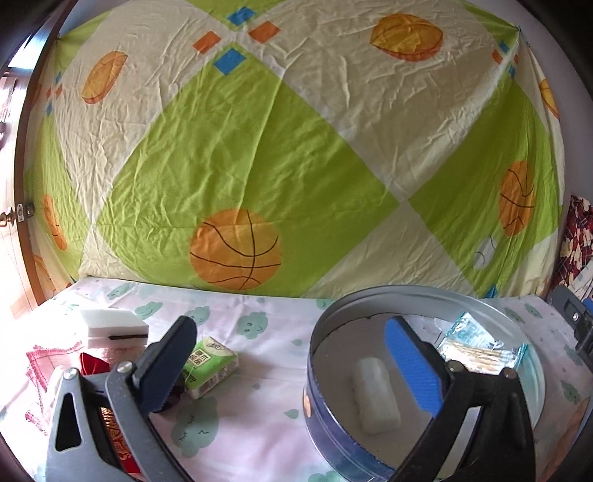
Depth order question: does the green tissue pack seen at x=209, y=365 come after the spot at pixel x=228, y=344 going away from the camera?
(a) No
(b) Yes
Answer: a
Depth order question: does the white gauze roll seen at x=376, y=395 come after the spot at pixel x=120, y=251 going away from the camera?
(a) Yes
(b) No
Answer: b
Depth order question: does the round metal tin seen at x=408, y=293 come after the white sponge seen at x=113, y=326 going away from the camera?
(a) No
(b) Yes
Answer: b
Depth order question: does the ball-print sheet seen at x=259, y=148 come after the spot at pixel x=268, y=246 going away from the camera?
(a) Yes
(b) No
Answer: b
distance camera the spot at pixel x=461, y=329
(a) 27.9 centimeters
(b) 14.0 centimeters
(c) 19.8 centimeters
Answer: c
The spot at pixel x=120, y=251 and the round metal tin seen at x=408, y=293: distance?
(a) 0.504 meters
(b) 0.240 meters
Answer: a
